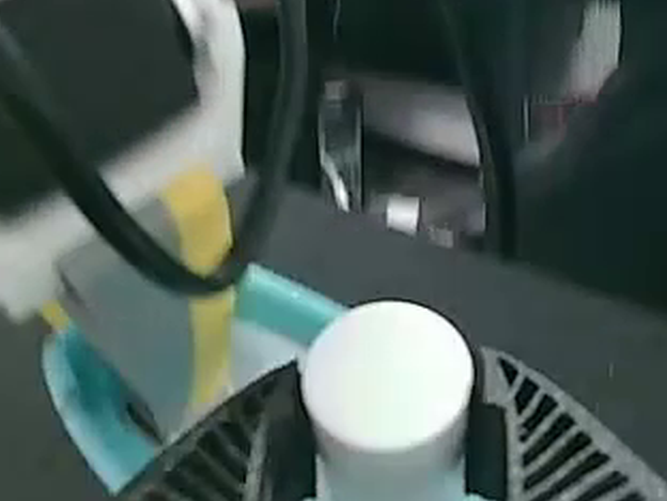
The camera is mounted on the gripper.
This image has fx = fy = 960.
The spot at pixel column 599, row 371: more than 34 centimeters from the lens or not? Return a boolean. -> true
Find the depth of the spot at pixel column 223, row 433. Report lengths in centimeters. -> 11.4 centimeters
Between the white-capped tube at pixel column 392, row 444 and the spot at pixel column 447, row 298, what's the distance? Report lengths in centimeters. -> 39.7 centimeters
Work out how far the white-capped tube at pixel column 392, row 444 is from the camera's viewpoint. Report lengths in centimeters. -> 11.9 centimeters
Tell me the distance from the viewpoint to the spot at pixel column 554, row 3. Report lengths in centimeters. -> 70.8 centimeters
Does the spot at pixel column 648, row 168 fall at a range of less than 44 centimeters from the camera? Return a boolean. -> false
